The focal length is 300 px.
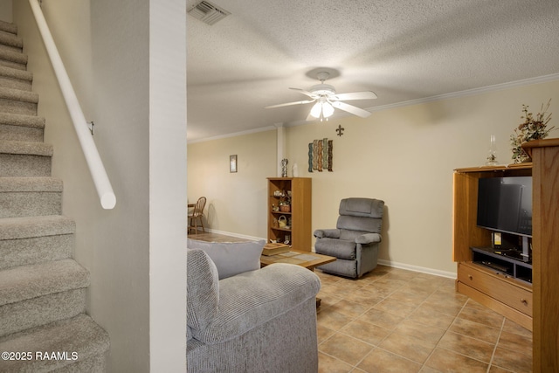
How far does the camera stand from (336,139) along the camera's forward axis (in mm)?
5141

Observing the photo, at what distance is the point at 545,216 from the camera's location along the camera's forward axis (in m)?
1.07

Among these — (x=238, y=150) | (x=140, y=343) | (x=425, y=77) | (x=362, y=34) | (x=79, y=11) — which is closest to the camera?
(x=140, y=343)

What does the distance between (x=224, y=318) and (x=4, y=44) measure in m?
3.03

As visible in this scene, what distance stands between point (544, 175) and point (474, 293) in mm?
2693

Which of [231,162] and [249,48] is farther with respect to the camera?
[231,162]

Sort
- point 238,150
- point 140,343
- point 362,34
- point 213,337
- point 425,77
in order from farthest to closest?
point 238,150 > point 425,77 > point 362,34 > point 213,337 > point 140,343

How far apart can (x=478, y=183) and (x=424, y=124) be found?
1.16 m

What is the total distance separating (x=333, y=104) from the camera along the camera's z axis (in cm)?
336

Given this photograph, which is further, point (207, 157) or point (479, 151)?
point (207, 157)

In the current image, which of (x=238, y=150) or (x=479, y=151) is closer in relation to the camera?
(x=479, y=151)

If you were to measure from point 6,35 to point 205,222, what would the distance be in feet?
18.2

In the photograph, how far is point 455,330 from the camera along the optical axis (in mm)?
2527

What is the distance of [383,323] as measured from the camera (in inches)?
104

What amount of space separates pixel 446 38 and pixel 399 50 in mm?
374

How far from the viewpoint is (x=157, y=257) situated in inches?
36.0

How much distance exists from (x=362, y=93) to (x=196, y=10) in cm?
164

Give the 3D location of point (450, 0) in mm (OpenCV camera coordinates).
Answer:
(1141, -1244, 1995)

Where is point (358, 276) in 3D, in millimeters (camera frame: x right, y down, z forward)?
(1025, 1166, 3869)

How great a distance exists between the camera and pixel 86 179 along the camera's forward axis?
1279 millimetres

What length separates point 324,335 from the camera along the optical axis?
2.45m

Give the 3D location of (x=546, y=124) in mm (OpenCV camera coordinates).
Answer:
(2652, -616, 2967)

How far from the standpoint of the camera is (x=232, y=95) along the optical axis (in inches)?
161
